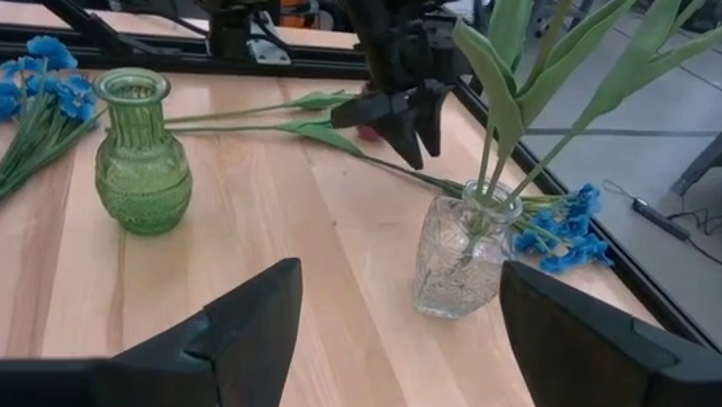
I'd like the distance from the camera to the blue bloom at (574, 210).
Approx. 0.465 m
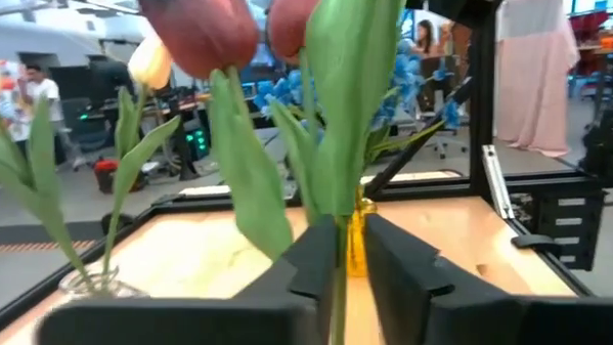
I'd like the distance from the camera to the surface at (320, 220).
Approx. 0.097 m
